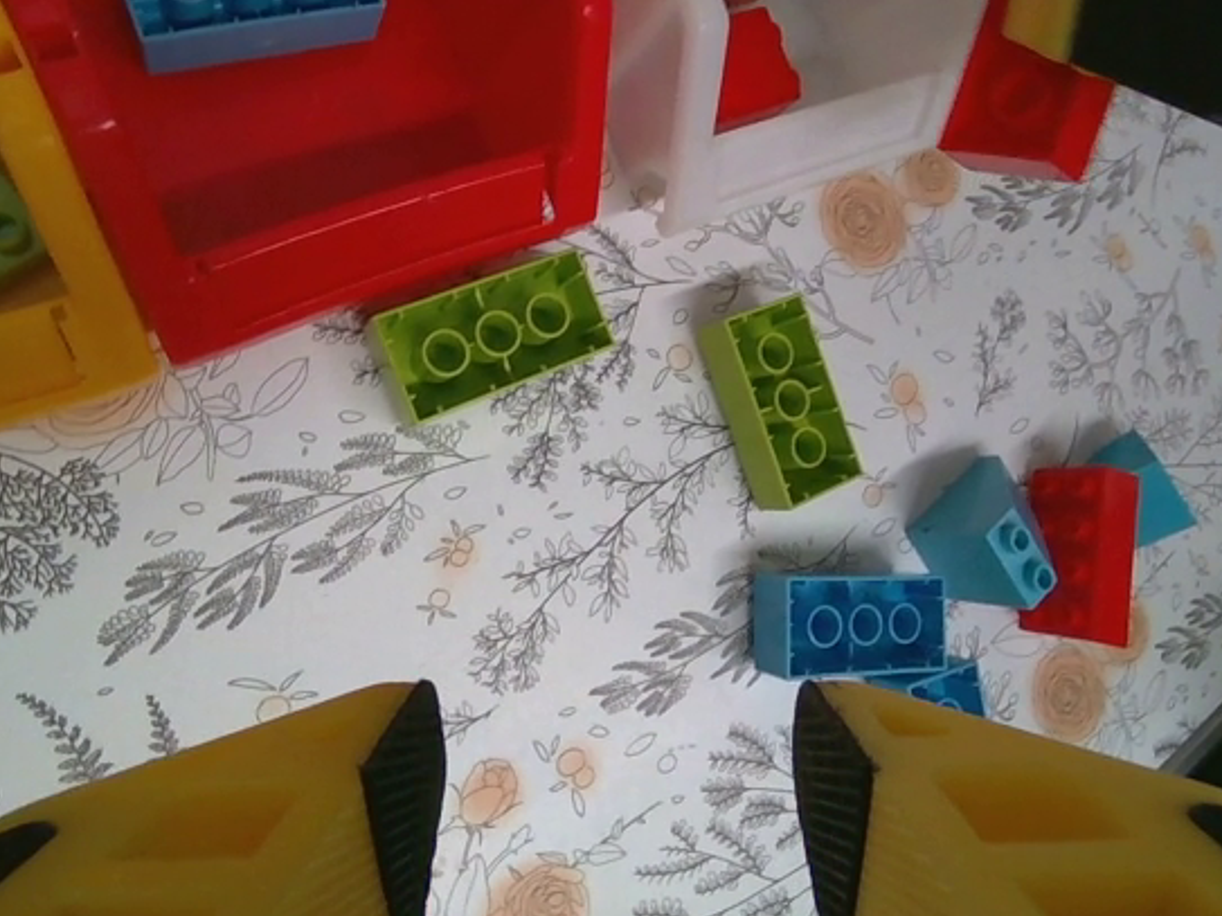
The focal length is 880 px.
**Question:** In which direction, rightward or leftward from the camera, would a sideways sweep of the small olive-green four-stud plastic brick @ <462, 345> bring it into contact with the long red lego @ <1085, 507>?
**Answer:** rightward

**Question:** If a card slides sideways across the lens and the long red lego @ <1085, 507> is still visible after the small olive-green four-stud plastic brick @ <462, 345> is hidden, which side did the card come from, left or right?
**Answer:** left

